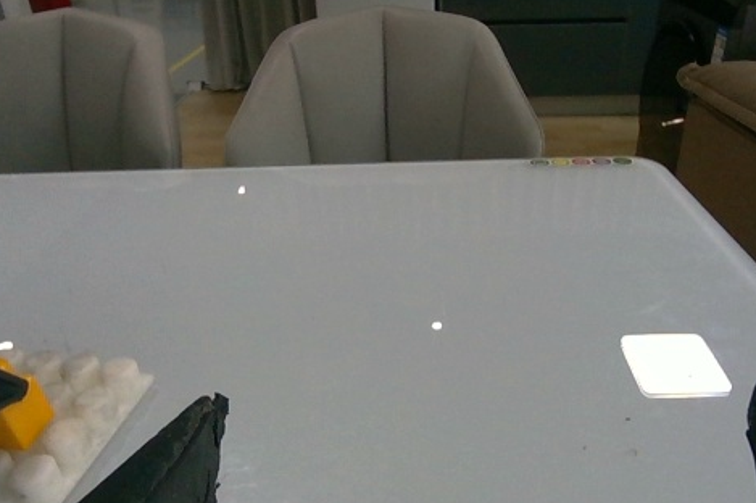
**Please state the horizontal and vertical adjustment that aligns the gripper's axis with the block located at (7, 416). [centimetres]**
Move the gripper 24.9 centimetres left and 20.6 centimetres down.

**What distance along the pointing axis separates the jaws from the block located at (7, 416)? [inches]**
8.2 inches more.

